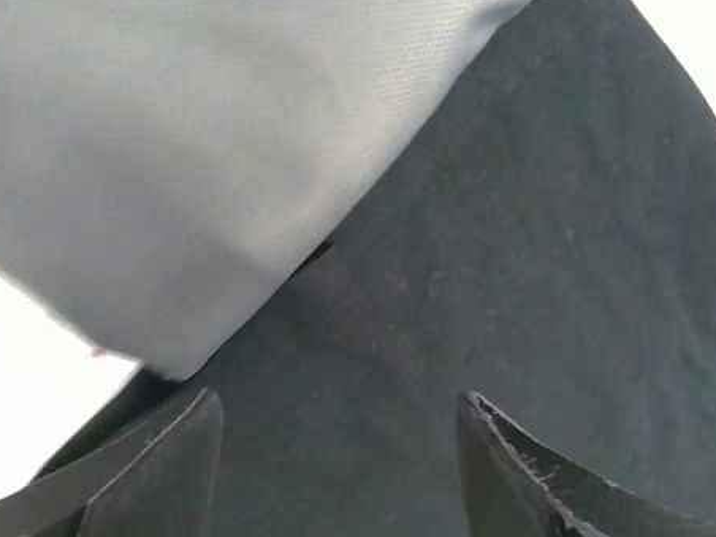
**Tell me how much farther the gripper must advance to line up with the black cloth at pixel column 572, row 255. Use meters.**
About 0.092 meters along the axis.

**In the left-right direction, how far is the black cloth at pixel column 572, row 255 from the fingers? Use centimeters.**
From here, 8.8 centimeters to the right.

